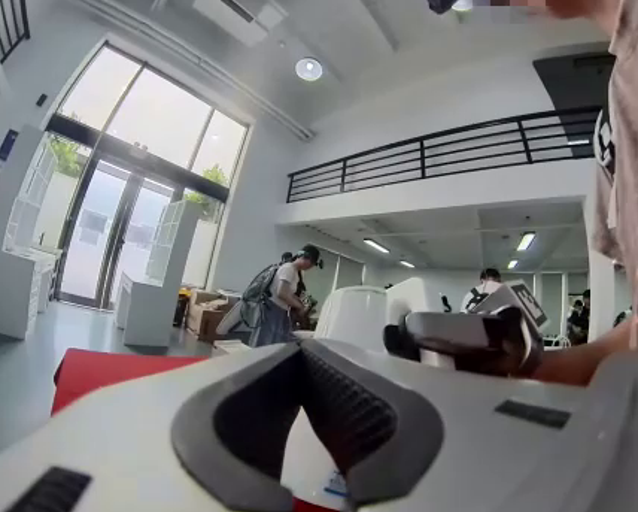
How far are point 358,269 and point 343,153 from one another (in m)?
3.321

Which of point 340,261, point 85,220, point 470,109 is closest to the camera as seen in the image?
point 85,220

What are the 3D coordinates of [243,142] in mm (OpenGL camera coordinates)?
(-1340, 2064, -3621)

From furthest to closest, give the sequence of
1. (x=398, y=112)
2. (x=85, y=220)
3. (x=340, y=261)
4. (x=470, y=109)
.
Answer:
(x=340, y=261)
(x=398, y=112)
(x=470, y=109)
(x=85, y=220)

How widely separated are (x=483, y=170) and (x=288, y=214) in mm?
3117

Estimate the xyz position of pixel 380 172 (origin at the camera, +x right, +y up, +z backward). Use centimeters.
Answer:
(95.9, 125.1, -325.9)

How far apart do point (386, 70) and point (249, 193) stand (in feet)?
10.890

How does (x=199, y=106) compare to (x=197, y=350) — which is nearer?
(x=197, y=350)

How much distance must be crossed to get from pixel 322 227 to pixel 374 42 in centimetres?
345.1

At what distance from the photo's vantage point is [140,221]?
2595 mm

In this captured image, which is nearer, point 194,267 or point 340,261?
point 194,267

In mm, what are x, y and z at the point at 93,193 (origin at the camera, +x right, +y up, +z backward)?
(-3003, 787, -2061)

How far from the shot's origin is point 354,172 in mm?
3529

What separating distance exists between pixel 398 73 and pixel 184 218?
4.150 meters

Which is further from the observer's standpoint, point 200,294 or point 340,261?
point 340,261

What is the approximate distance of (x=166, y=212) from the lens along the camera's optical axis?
7.927 feet

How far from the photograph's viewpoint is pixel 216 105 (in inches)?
124.53

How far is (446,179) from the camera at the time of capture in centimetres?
260.6

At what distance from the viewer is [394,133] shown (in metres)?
3.167

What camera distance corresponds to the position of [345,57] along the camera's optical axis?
3.144m

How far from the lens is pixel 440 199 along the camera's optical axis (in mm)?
2629

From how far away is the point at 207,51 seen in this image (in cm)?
249.1

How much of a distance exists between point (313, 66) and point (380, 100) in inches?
51.51
